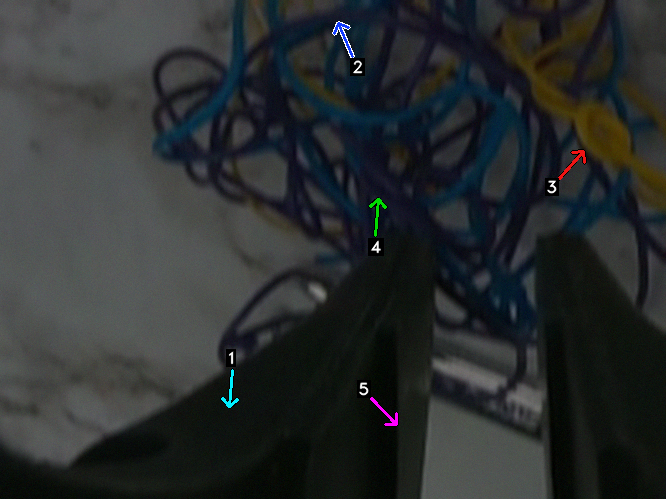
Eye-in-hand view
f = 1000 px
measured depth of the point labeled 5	10.8 centimetres
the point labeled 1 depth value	8.8 centimetres
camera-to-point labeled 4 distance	19.6 centimetres
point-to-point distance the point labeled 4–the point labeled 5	9.2 centimetres
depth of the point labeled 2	20.2 centimetres
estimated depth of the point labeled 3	18.5 centimetres
